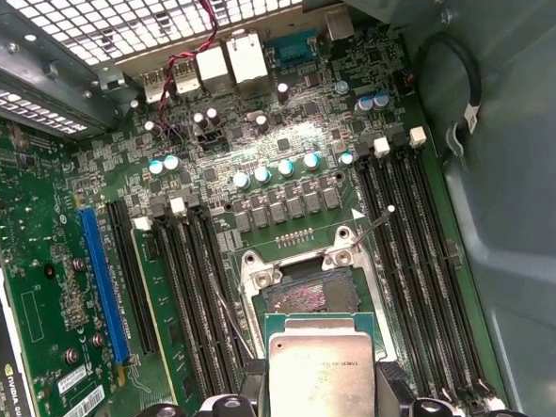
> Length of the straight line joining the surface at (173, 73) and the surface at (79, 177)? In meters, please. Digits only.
0.084
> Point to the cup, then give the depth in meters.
not found
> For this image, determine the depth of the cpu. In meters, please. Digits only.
0.147
